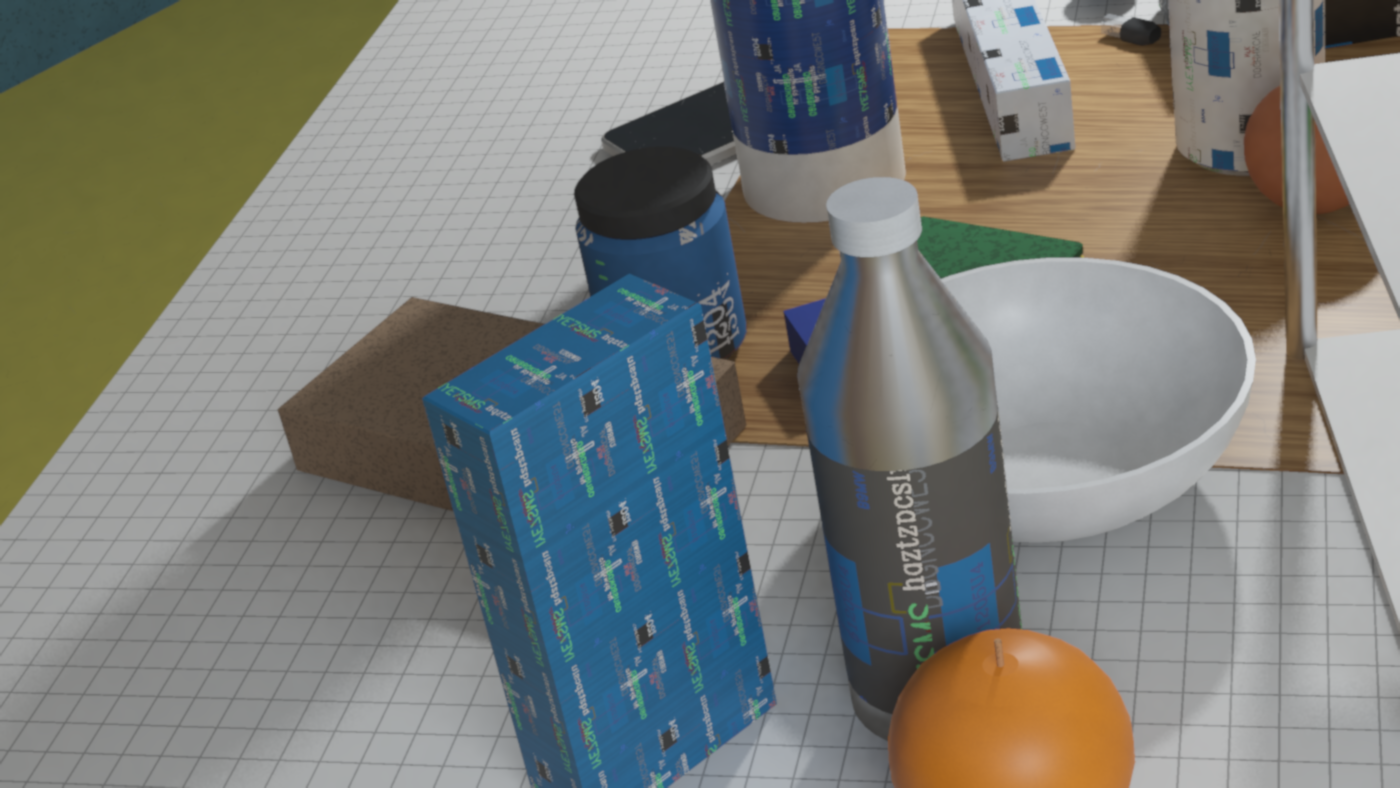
Q: distance between the bottle at (903, 453) and the box at (1017, 76)? 47 cm
what is distance of the box at (1017, 76) to the camera 117 cm
From the camera, how far is the bottle at (903, 453)? 74 cm
For this image, is the camera closer to the plug at (1131, 29) or not, when compared with the spot at pixel (416, 377)? (Y/N) N
Along the viewing direction, how far away is the spot at pixel (63, 429)? 256 cm
Estimate depth: the spot at pixel (808, 330). 103 cm
